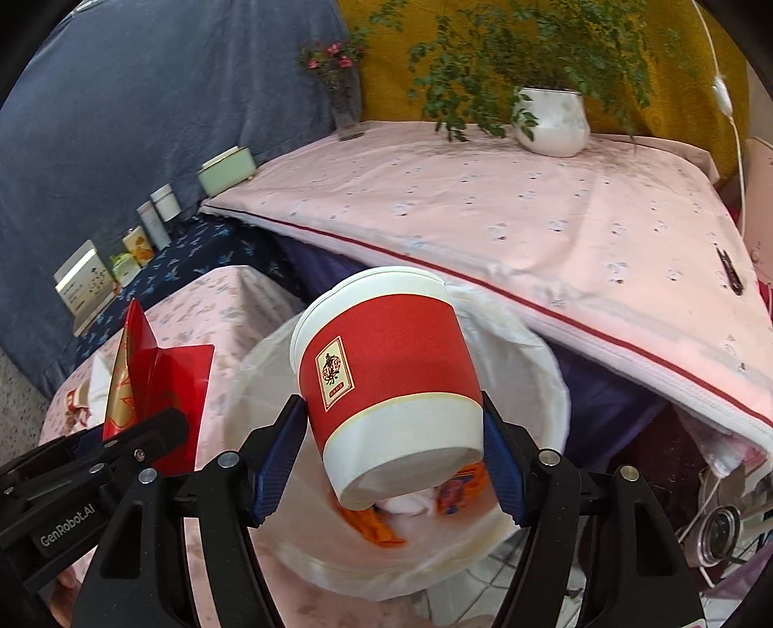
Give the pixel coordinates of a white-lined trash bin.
[522, 338]
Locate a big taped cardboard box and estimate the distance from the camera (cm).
big taped cardboard box not found
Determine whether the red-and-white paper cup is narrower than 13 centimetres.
yes
